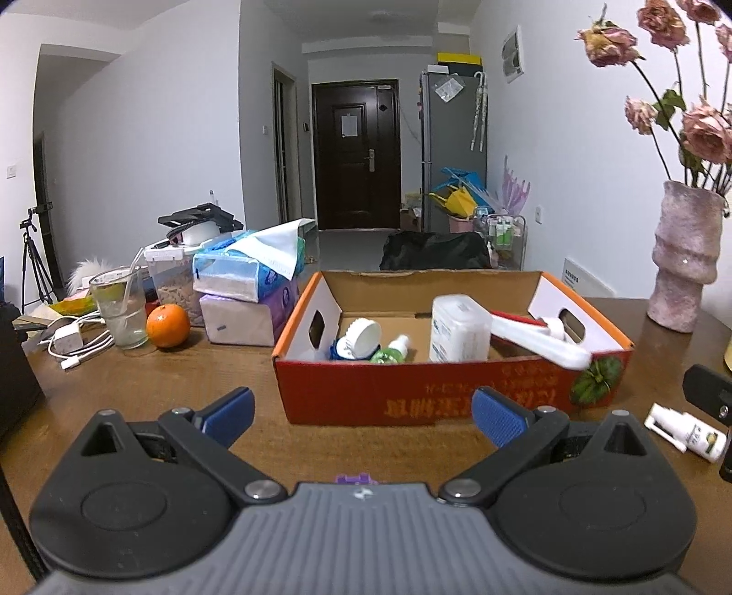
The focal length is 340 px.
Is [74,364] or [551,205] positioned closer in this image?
[74,364]

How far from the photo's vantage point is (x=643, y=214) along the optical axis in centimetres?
75.1

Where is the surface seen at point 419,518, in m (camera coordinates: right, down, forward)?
(0.010, 0.037, 0.051)

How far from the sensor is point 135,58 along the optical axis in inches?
76.94

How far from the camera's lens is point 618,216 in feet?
2.939

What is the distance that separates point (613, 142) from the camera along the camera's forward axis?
33.49 inches

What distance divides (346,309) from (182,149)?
2.664 m

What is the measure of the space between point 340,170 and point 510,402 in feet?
15.259

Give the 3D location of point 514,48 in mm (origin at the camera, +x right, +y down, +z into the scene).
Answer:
(920, -1574, 1501)

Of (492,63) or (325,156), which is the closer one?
(492,63)

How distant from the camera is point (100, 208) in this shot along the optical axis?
2530mm

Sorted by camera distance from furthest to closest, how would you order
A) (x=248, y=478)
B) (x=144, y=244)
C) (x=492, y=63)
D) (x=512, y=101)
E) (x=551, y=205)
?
(x=144, y=244) → (x=492, y=63) → (x=512, y=101) → (x=551, y=205) → (x=248, y=478)

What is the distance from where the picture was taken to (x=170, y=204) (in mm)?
2484

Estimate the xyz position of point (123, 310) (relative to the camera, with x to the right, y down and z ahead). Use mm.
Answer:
(-333, 7, 388)

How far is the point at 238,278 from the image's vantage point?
0.378 metres

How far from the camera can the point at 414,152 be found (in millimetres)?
4179

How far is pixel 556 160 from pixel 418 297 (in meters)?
1.388

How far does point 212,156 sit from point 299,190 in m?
1.510

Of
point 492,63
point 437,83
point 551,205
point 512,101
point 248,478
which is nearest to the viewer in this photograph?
point 248,478

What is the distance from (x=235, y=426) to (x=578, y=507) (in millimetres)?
113

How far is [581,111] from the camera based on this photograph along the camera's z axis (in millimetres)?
1015

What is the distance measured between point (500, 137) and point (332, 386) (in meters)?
2.509

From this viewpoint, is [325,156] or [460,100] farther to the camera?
[325,156]
